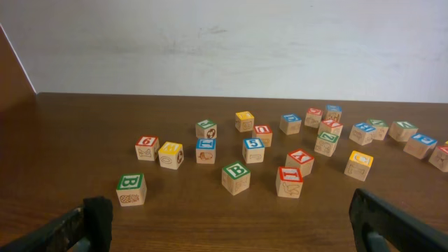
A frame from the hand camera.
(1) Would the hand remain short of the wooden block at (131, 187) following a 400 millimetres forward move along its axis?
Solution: no
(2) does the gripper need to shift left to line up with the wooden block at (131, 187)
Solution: yes
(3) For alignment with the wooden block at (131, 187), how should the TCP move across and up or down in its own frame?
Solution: left: 119 millimetres, down: 126 millimetres
